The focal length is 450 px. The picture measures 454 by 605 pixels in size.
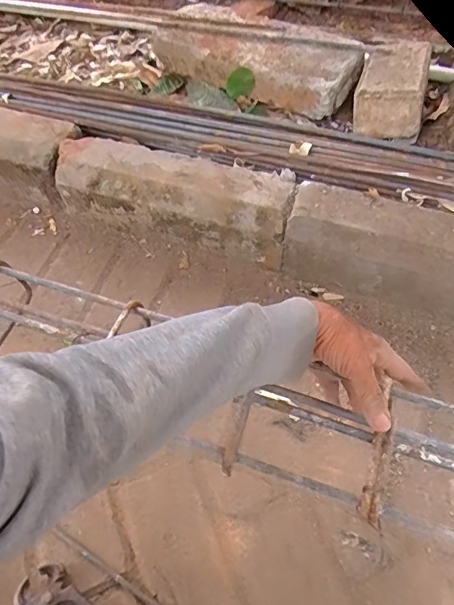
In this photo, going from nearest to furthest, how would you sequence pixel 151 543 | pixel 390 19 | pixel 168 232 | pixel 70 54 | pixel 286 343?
pixel 286 343 → pixel 151 543 → pixel 168 232 → pixel 70 54 → pixel 390 19

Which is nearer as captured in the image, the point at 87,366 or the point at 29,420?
the point at 29,420

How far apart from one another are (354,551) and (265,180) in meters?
0.510

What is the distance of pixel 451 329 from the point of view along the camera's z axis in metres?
0.664

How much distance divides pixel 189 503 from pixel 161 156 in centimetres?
52.7

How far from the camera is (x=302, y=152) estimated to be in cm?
69.8

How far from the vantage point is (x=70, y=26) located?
3.392 ft

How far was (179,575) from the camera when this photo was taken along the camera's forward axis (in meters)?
0.508

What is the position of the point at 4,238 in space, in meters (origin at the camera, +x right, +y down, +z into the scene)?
(-0.395, -0.113, 0.796)

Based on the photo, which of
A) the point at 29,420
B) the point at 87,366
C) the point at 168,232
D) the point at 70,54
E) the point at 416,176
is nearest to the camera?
the point at 29,420

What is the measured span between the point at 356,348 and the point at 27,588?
16.99 inches

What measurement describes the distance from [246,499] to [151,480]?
12.2cm

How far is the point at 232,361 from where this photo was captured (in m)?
0.361

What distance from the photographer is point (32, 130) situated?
0.771 m

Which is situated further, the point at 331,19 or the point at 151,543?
the point at 331,19

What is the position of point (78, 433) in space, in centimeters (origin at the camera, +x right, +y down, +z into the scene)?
(-9.0, 7.9, 27.0)

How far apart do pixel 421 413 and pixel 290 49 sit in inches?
25.21

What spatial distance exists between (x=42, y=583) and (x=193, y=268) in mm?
477

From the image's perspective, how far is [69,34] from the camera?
3.373 feet

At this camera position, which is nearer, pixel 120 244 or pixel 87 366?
pixel 87 366

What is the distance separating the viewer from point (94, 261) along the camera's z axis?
2.547 ft

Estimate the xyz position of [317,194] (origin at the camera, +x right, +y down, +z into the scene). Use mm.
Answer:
(133, -158, 658)

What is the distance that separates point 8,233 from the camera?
802 millimetres
